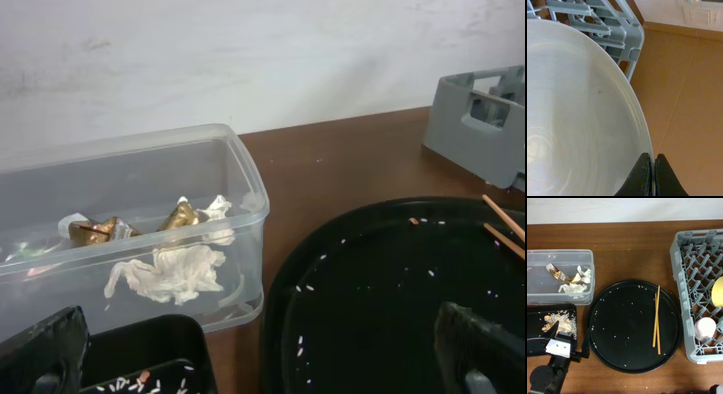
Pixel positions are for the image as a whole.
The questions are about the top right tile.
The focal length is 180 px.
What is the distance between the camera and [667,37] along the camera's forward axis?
519mm

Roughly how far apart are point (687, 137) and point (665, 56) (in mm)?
238

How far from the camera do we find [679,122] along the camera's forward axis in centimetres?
42.3

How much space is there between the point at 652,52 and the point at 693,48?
12.0cm

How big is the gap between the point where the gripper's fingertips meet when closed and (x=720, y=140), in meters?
0.36

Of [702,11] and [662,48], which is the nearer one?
[702,11]

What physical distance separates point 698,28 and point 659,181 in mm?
511

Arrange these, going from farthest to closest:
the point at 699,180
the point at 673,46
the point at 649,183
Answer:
the point at 673,46 > the point at 699,180 > the point at 649,183

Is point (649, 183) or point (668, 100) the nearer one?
point (649, 183)

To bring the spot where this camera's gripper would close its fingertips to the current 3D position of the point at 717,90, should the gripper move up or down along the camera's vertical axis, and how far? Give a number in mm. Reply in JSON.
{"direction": "up", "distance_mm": 53}

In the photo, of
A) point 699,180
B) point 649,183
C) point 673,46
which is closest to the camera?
point 649,183

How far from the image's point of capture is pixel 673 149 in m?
0.40

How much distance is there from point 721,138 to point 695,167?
0.09 m

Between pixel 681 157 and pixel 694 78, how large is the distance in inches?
8.11

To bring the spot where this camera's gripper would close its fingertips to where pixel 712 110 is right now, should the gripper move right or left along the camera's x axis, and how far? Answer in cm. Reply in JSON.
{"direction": "right", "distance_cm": 20.3}

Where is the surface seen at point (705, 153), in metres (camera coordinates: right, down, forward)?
(0.183, 0.126, 0.381)

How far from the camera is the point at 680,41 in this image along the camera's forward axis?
503mm

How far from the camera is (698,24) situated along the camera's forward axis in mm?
460

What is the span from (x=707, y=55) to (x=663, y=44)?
0.422 feet

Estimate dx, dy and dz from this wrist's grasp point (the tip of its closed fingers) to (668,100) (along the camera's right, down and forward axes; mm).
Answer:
(102, -27, 359)

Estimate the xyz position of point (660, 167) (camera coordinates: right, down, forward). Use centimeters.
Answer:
(1.5, 2.9, 7.3)

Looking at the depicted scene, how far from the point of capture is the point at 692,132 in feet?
1.33

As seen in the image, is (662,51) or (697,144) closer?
(697,144)

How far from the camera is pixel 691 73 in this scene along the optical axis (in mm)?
462

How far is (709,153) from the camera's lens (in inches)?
14.91

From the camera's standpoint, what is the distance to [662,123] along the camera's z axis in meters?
0.43

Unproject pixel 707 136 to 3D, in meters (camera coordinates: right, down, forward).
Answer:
(0.192, 0.092, 0.393)
